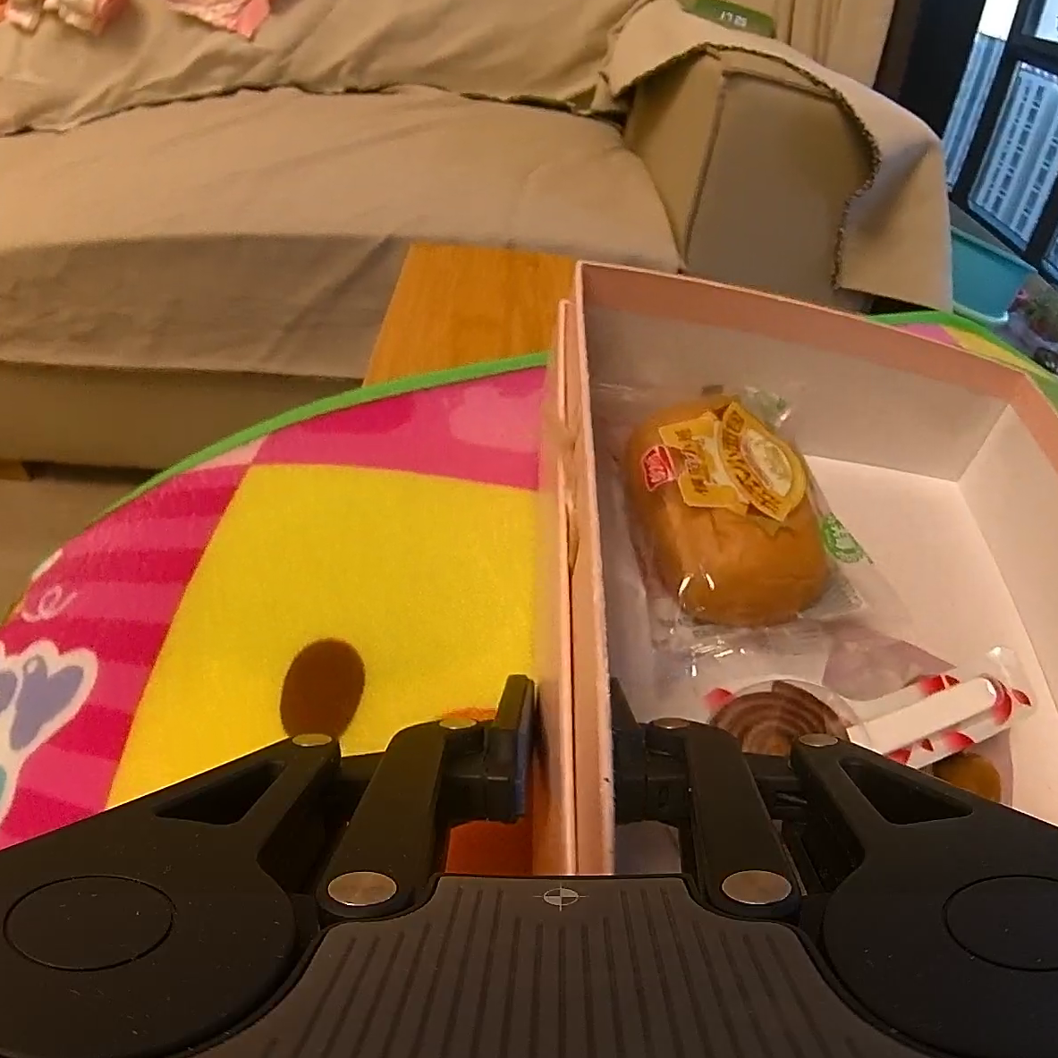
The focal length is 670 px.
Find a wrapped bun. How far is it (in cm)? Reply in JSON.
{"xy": [725, 522], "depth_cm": 18.1}
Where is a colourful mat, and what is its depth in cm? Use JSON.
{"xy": [377, 551], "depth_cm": 19.6}
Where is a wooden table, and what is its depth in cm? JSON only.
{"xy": [467, 300], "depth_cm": 32.2}
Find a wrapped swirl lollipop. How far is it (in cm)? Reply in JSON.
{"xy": [780, 716], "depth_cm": 16.0}
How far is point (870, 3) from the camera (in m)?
0.658
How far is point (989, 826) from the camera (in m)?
0.063
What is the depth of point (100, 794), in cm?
13.1
